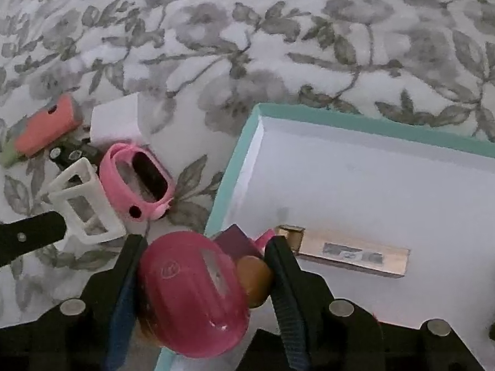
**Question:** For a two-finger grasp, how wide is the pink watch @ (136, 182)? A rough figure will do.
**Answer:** 58 mm

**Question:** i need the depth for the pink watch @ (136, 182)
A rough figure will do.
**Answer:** 239 mm

